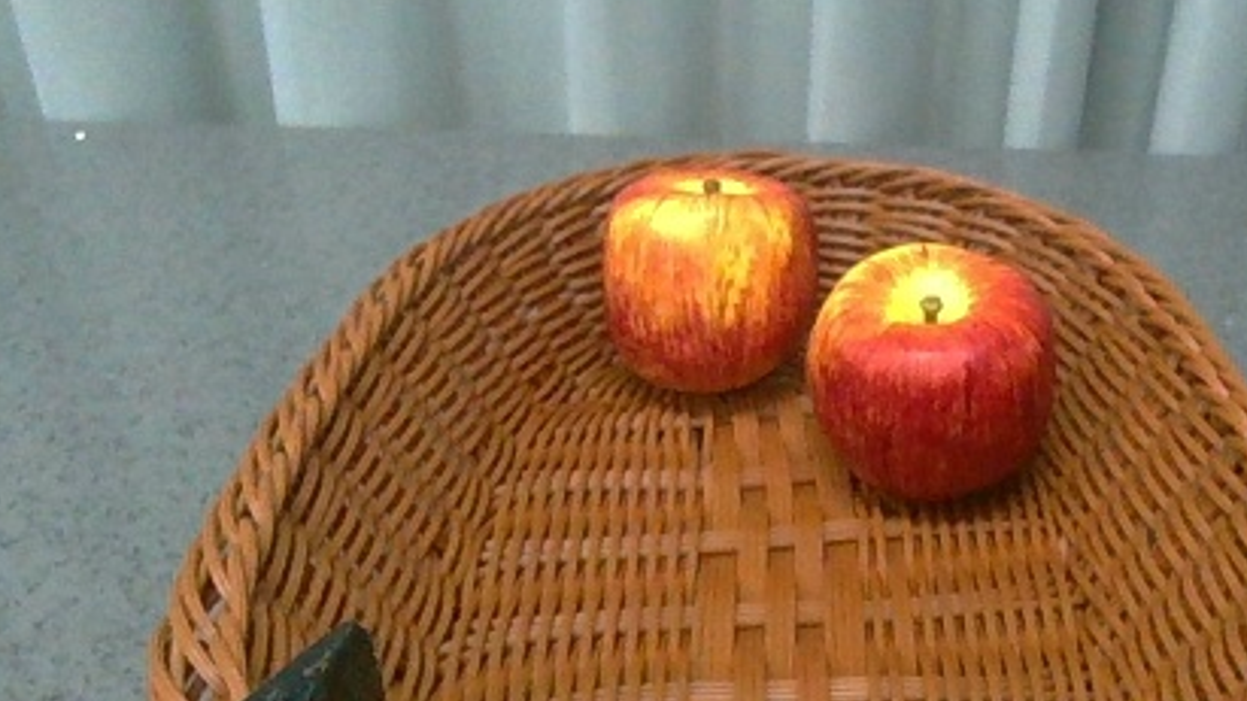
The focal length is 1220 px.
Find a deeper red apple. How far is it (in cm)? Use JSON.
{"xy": [932, 368], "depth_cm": 31.4}
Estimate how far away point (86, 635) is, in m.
0.32
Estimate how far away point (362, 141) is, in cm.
67.4
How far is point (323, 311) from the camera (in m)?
0.48
